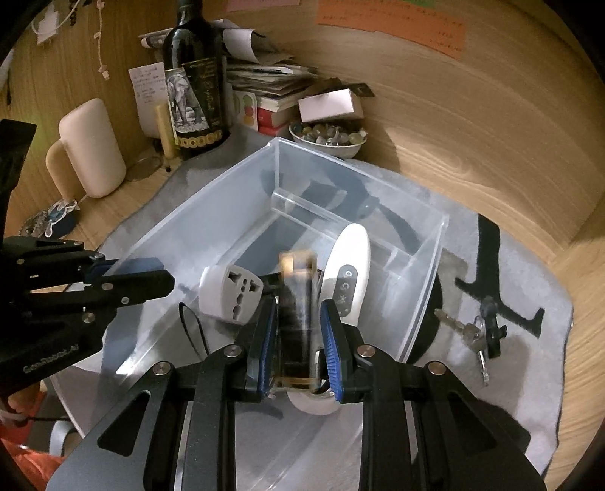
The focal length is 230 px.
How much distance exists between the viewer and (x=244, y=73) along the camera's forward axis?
223mm

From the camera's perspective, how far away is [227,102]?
10.07 inches

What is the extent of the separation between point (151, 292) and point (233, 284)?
0.05 metres

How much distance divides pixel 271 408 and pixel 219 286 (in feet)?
0.30

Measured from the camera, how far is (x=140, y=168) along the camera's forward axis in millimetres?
318

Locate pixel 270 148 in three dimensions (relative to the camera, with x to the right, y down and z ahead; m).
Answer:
(-0.022, -0.090, 0.190)

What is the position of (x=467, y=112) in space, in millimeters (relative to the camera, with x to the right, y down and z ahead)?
(231, -187, 209)

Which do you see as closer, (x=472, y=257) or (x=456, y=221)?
(x=472, y=257)

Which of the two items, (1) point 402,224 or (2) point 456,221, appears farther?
(2) point 456,221

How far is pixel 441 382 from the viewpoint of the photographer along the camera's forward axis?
5.7 cm

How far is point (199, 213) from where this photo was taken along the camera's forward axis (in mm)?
160

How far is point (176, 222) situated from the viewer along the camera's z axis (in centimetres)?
14.3

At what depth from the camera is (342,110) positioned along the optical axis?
0.25 m

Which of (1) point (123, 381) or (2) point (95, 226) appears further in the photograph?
(2) point (95, 226)

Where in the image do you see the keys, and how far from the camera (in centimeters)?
(473, 332), 16.7 centimeters

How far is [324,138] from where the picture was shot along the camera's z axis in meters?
0.27

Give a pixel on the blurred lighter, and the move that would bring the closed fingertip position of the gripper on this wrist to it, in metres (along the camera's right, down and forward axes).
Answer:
(297, 302), offset (0.000, -0.009, -0.008)

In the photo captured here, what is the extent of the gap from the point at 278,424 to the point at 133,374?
11.9 cm

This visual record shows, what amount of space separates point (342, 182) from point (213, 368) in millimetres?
170
